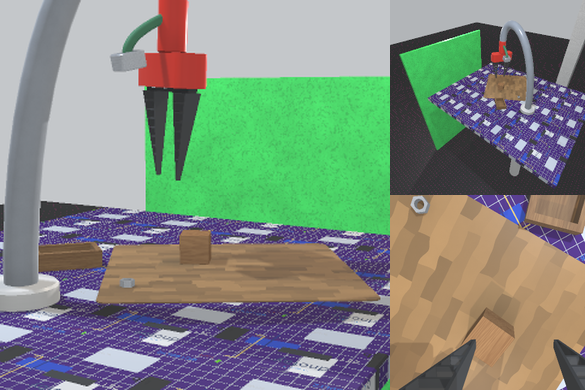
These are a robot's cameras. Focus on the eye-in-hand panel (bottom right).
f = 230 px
Input: I'm trying to aim at the nut — tell me the sideways and up/down shift.
a: right 107 millimetres and up 113 millimetres
b: right 107 millimetres and down 113 millimetres
c: left 107 millimetres and up 113 millimetres
d: left 107 millimetres and down 113 millimetres
Output: c
Input: What is the tray's position relative to the fingertips, in the tool frame?
a: right 51 millimetres, up 112 millimetres and forward 124 millimetres
b: right 51 millimetres, down 112 millimetres and forward 124 millimetres
c: left 51 millimetres, up 112 millimetres and forward 124 millimetres
d: left 51 millimetres, down 112 millimetres and forward 124 millimetres
Output: a
Input: Which way, and how far, should the hand shift sideways to be centered on the block?
a: right 26 millimetres
b: left 26 millimetres
Output: b
Input: What's the approach-axis offset to the nut from the fingertips?
a: 114 millimetres
b: 76 millimetres
c: 172 millimetres
d: 50 millimetres
Output: a
Input: If the gripper moves 60 millimetres in the direction it points, is it still short of the block, or not?
a: Yes
b: No
Output: a
